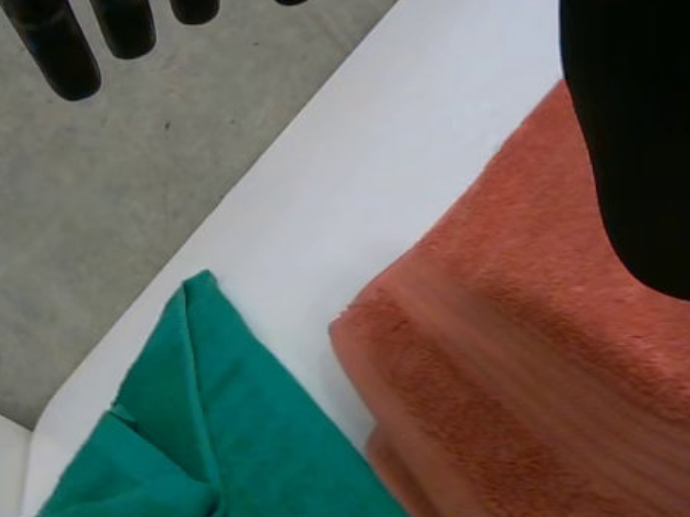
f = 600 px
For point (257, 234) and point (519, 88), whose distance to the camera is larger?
point (257, 234)
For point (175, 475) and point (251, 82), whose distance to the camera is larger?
point (251, 82)
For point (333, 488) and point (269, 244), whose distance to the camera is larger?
point (269, 244)
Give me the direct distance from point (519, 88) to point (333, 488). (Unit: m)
0.261
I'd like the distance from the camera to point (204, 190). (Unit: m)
0.659
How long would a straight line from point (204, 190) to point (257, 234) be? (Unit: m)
0.164
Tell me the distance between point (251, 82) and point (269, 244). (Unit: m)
0.238
